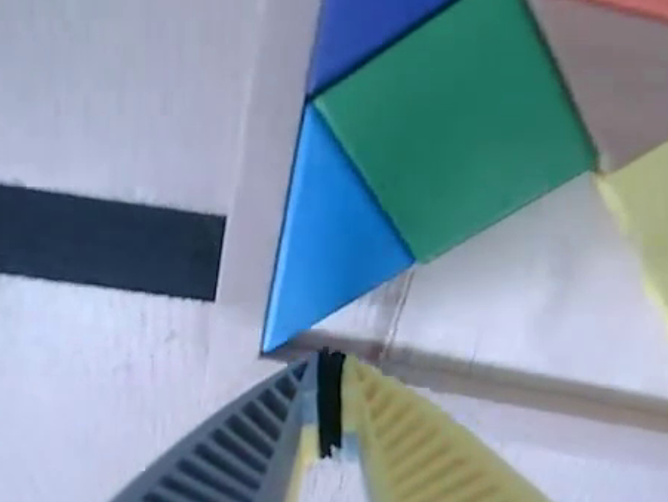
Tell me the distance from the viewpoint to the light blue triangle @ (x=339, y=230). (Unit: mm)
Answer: 121 mm
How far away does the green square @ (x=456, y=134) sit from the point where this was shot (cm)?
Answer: 11.2 cm
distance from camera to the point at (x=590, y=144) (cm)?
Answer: 11.2 cm
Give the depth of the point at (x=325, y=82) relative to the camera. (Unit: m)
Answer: 0.109 m
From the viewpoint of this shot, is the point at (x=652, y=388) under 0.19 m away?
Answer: Yes
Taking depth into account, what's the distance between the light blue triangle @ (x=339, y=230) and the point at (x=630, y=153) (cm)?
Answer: 5.1 cm
